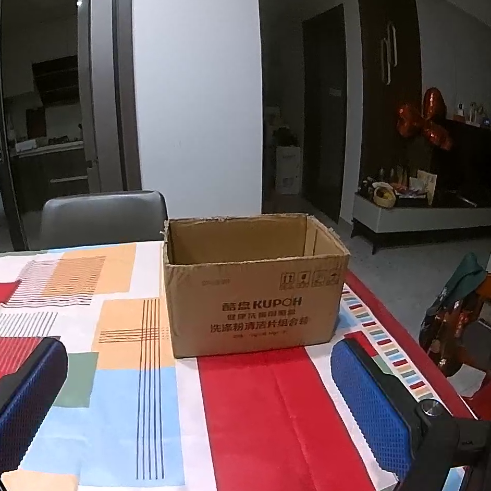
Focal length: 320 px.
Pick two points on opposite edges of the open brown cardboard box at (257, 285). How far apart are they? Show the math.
Actual size ≈ 20.5 cm
Edge pixels: (253, 216), (261, 351)
Apparent size = √((261 - 253)² + (351 - 216)²) = 135 px
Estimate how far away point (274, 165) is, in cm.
358.0
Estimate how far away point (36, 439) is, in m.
0.292
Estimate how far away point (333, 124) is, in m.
2.717
